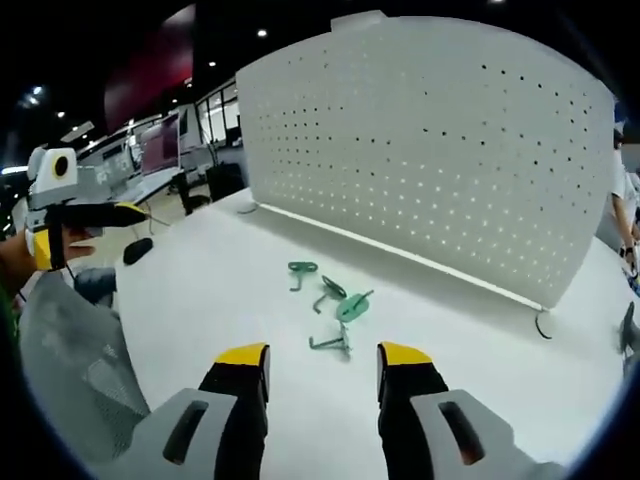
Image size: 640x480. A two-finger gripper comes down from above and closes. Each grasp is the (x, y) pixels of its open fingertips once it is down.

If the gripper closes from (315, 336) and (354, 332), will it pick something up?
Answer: Yes

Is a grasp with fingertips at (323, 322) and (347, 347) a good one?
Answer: No

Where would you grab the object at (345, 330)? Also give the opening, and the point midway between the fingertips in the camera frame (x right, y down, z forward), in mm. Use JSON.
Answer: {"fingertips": [[312, 339], [358, 338]], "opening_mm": 51, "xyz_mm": [13, 101, 218]}

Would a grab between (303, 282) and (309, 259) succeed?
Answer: Yes

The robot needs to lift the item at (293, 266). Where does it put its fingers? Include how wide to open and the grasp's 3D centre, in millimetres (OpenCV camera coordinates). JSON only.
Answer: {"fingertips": [[284, 271], [323, 268]], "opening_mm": 58, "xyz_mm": [-30, 33, 316]}

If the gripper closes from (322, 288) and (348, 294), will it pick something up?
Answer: No

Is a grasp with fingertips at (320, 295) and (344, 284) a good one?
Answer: Yes

